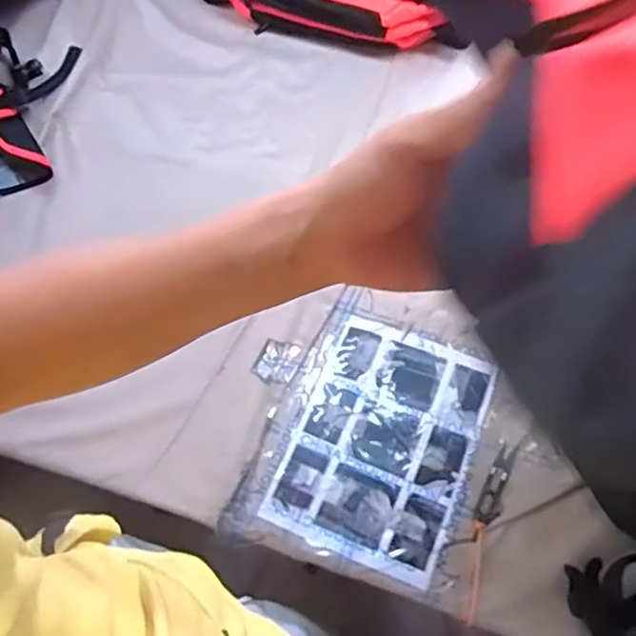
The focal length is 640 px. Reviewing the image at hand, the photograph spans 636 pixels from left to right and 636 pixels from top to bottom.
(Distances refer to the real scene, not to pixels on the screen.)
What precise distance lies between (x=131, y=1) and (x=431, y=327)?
799 mm

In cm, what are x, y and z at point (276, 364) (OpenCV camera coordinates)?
(-5.3, 6.0, 82.2)

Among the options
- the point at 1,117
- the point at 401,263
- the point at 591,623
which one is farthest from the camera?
the point at 1,117

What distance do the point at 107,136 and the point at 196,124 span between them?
0.470 ft

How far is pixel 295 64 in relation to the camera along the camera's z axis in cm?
105.2

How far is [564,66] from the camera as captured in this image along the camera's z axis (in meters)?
0.164

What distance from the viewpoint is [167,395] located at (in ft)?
2.685

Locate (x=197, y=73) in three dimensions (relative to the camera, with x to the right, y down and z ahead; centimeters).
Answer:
(-20.0, -40.6, 105.9)

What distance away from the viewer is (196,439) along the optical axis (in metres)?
0.782

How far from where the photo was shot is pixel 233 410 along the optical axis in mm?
796

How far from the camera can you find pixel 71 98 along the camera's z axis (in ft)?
3.427

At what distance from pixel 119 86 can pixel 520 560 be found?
0.927m

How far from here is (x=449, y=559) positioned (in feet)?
2.317

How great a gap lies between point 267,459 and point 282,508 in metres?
0.061

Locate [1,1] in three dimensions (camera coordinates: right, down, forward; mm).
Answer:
(-547, -547, 1101)

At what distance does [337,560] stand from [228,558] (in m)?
0.597

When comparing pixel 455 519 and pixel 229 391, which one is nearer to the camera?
pixel 455 519

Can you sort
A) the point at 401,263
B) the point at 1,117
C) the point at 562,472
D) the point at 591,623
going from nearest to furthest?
the point at 401,263, the point at 591,623, the point at 562,472, the point at 1,117

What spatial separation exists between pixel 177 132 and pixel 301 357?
43.7 centimetres

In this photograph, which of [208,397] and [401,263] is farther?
[208,397]

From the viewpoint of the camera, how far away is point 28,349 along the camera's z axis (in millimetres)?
375

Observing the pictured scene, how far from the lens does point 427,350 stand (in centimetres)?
82.5
